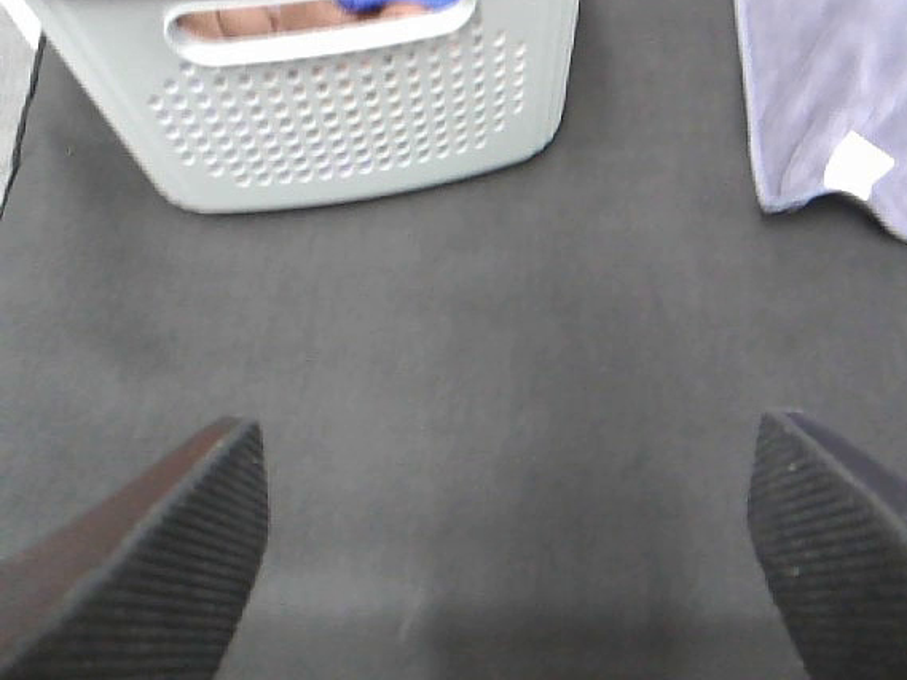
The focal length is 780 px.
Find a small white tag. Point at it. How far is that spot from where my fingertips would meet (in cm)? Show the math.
Where the fingertips would meet: pixel (506, 469), depth ≈ 12.1 cm
Small white tag: pixel (858, 163), depth ≈ 42.8 cm
Ahead = object depth - fingertip depth = 42.8 - 12.1 = 30.7 cm
Right of the fingertips ≈ 19.0 cm
Down from the fingertips ≈ -8.6 cm
Distance = √(ahead² + right² + down²) = √(30.7² + 19.0² + (-8.6)²) = 37.1 cm
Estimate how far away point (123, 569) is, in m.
0.08
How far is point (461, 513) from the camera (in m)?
0.35
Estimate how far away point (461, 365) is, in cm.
39.1
